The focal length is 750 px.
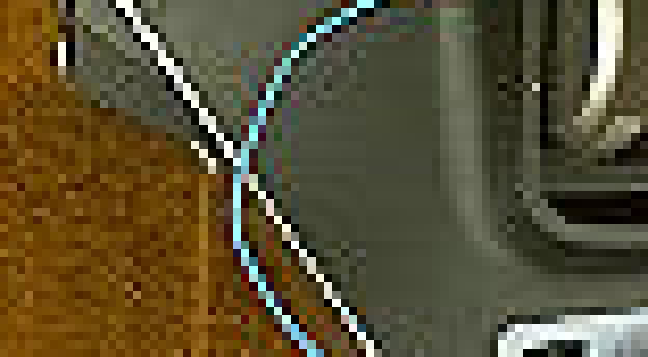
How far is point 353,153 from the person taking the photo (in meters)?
0.395

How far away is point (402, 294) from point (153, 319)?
375mm

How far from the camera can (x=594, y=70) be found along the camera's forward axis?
0.325 meters

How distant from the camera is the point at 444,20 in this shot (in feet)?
1.261

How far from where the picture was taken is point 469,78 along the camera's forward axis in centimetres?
39.0

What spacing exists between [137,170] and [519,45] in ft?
1.382

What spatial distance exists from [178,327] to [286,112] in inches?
15.59

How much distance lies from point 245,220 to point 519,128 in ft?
0.491

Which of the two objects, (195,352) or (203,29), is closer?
(203,29)

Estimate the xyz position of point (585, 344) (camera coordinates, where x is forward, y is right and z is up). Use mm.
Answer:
(413, 147, -94)

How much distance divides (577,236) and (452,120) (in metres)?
0.090

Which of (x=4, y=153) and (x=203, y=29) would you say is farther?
(x=4, y=153)

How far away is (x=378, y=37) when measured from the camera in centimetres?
38.6

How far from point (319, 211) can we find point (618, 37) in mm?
171

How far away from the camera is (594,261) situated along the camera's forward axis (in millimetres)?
413

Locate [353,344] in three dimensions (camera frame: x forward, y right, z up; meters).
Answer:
(0.411, 0.016, -0.090)

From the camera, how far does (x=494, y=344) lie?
1.358 ft

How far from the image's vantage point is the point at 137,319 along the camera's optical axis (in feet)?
2.349

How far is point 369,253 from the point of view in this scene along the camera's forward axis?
0.402m

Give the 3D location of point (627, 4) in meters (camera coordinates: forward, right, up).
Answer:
(0.309, 0.129, 0.074)
